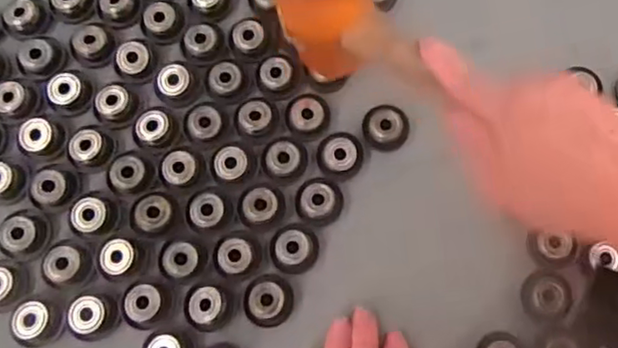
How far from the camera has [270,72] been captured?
421 millimetres

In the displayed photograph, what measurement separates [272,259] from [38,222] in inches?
6.08

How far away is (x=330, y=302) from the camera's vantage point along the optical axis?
397 mm

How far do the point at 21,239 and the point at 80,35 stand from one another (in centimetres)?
14.3

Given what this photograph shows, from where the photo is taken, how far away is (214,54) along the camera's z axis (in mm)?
431

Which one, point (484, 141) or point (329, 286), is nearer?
point (484, 141)

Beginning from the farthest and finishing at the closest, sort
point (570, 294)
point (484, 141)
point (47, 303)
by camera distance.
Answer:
point (47, 303) > point (570, 294) > point (484, 141)

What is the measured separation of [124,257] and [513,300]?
0.823ft

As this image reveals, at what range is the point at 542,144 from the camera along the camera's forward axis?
0.278 metres

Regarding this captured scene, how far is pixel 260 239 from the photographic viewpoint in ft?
1.328

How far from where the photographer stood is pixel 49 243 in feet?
1.379

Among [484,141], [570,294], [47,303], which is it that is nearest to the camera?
[484,141]

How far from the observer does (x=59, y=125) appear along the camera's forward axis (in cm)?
43.3

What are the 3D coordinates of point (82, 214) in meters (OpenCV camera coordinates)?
(-0.144, 0.025, 0.415)

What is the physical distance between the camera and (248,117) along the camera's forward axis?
0.419 meters

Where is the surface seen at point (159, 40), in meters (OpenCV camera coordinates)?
(-0.104, -0.095, 0.439)

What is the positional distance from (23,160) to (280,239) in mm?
181

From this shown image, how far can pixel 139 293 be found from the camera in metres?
0.402

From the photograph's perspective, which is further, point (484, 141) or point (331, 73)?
point (331, 73)

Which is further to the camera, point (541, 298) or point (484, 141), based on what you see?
point (541, 298)

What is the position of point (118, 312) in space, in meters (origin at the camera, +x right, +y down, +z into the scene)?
(-0.118, 0.086, 0.406)

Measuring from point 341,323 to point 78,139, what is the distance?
0.696 feet

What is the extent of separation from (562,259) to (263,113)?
0.219 metres
